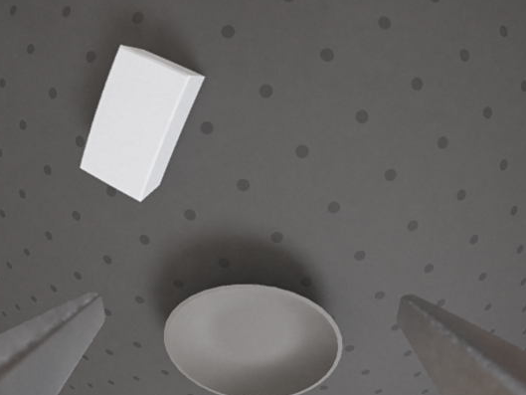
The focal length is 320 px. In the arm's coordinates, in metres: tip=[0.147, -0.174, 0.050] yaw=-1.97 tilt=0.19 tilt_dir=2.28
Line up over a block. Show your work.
Block: pixel (138, 120)
Where the gripper would land: (265, 206)
Gap right in the image ≈ -0.063 m
Gap up in the image ≈ 0.057 m
Image right, in the arm's axes = (cos(yaw), sin(yaw)) = (cos(-1.97), sin(-1.97)) = (-0.389, -0.921)
Image up, in the arm's axes = (-sin(yaw), cos(yaw)) = (0.921, -0.389)
Move = gap right × image right + gap up × image up = -0.063 × (-0.389, -0.921) + 0.057 × (0.921, -0.389) = (0.077, 0.036) m
New position = tip + move = (0.147, -0.174) + (0.077, 0.036) = (0.224, -0.138) m
Length of the move = √(0.077² + 0.036²) = 0.085 m
Lined up before moving (within 0.02 m)? 0.085 ≥ 0.02, so no
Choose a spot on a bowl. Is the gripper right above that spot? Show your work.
Bowl: pixel (253, 341)
Where the gripper would land: (265, 206)
Gap right in the image ≈ -0.006 m
Gap up in the image ≈ -0.113 m
Image right, in the arm's axes = (cos(yaw), sin(yaw)) = (cos(-1.97), sin(-1.97)) = (-0.389, -0.921)
Image up, in the arm's axes = (-sin(yaw), cos(yaw)) = (0.921, -0.389)
Move = gap right × image right + gap up × image up = -0.006 × (-0.389, -0.921) + (-0.113) × (0.921, -0.389) = (-0.102, 0.049) m
New position = tip + move = (0.147, -0.174) + (-0.102, 0.049) = (0.045, -0.125) m
Length of the move = √((-0.102)² + 0.049²) = 0.113 m
Lined up (within 0.02 m)? 0.113 ≥ 0.02, so no
